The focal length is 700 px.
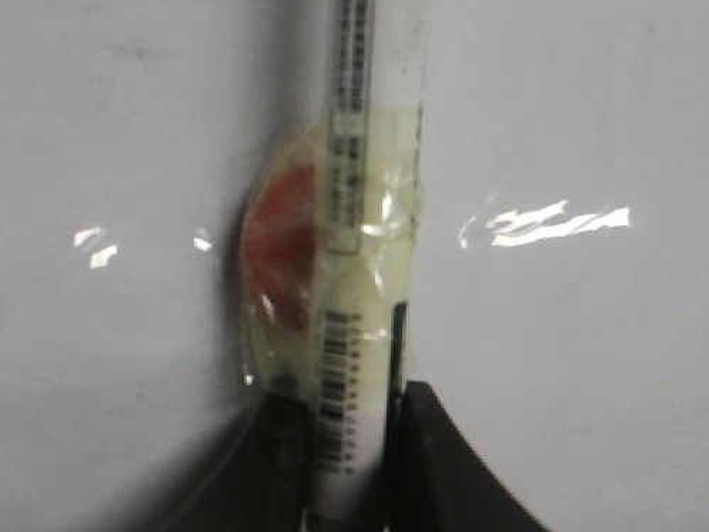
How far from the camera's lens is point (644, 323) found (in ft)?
0.488

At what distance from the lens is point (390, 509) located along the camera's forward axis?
0.335 feet

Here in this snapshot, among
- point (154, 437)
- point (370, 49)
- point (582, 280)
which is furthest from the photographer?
point (582, 280)

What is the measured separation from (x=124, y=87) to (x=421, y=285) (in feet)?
0.196

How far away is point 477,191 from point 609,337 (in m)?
0.045

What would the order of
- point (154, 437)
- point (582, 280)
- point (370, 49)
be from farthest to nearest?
point (582, 280) > point (154, 437) > point (370, 49)

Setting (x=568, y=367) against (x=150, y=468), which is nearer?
(x=150, y=468)

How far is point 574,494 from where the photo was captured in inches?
5.92

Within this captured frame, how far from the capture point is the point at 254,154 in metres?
0.111

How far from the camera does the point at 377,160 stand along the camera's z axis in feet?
0.299

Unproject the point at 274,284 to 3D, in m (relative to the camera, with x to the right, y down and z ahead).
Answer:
(-0.012, 0.003, 0.105)

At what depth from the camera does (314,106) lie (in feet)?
0.379

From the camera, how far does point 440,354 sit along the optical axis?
0.131 m

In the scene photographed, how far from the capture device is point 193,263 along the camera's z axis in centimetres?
11.0

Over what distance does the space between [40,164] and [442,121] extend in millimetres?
64

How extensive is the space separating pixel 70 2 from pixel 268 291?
49 mm

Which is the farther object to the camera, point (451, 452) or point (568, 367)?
point (568, 367)

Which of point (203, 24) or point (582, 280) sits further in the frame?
point (582, 280)

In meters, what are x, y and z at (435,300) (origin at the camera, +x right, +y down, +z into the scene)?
(0.015, 0.006, 0.128)

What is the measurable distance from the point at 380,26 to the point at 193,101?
33mm

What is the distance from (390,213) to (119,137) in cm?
4.2

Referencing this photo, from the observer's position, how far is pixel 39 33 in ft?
0.311

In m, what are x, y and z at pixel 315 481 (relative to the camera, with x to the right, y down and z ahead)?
(-0.005, 0.029, 0.097)
